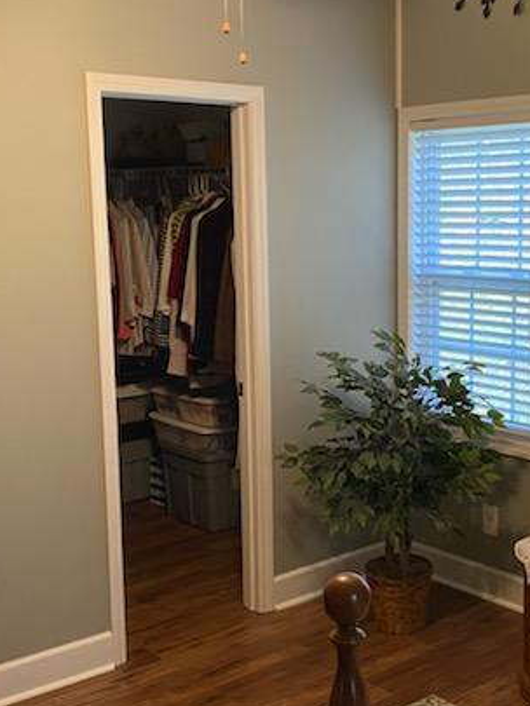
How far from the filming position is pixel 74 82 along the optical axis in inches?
141

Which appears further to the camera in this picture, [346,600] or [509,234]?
[509,234]

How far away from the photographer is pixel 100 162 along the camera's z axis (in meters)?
3.66

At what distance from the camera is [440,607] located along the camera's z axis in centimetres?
430

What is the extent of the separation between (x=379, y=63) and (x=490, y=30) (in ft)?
1.76

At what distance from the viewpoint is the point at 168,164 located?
5634mm

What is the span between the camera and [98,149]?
3.66 m

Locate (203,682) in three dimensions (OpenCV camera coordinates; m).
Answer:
(-0.22, 1.17, 3.74)

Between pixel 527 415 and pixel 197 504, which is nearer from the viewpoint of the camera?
pixel 527 415

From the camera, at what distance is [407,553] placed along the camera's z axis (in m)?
4.12

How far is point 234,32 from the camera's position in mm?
3992

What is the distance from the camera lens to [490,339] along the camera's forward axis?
4.25 metres

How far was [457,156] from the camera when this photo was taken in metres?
4.30

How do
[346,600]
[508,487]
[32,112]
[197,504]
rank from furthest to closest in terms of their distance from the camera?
[197,504] > [508,487] > [32,112] > [346,600]

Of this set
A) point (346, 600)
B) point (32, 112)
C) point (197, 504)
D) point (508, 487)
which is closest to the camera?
point (346, 600)

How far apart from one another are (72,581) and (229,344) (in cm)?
164

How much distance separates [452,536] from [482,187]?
4.94 ft

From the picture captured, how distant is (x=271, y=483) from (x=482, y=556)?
968mm

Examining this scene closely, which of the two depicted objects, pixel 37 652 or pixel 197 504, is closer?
pixel 37 652

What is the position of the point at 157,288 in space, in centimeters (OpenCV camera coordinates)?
(-55, -33, 548)

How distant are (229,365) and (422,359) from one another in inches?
49.0

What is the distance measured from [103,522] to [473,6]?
244 cm

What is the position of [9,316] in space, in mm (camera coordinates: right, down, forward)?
(-830, -118, 3527)
